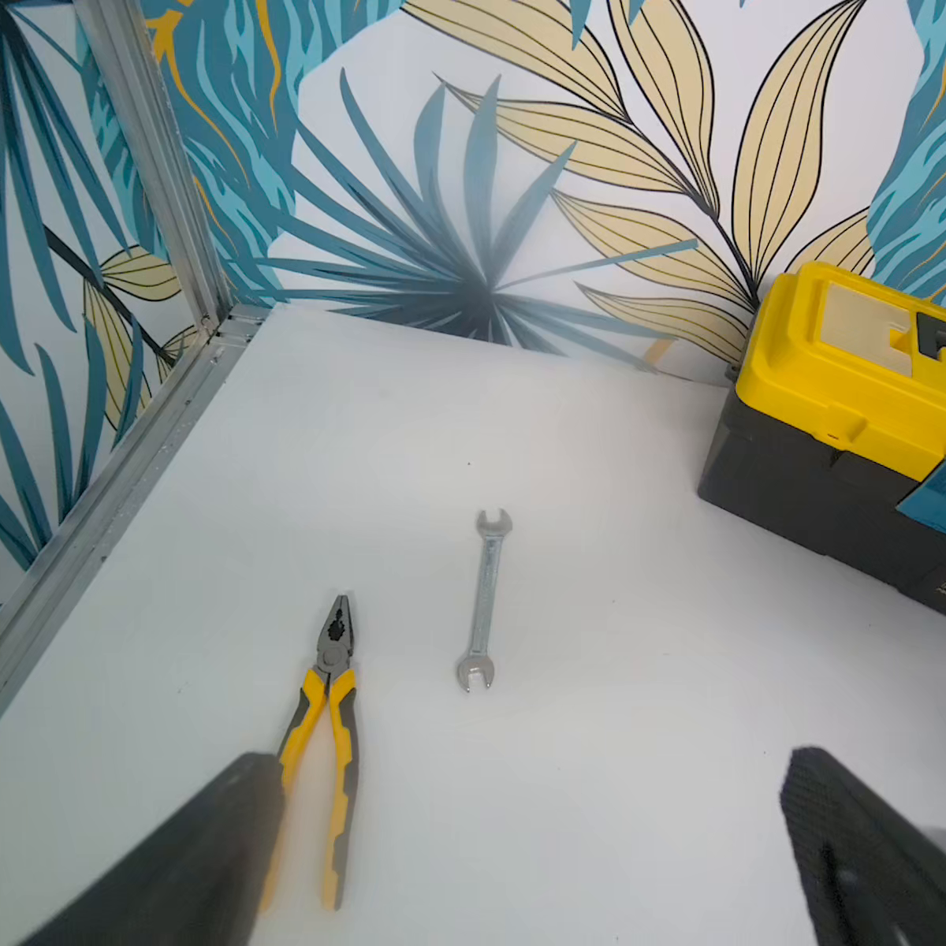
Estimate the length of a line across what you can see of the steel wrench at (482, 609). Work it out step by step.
Real size ≈ 11.9 cm
Endpoints: (475, 671), (493, 522)
Size in the image = √((493 − 475)² + (671 − 522)²) = 150 px
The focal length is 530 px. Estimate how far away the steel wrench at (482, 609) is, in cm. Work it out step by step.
Distance from the camera = focal length × real size / size in the image = 530 × 11.9 / 150 = 42.0 cm
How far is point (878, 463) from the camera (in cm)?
39.5
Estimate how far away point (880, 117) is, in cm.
45.6
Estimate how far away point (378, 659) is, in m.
0.384
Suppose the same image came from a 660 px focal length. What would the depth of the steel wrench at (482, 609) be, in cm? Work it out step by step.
Distance from the camera = focal length × real size / size in the image = 660 × 11.9 / 150 = 52.4 cm
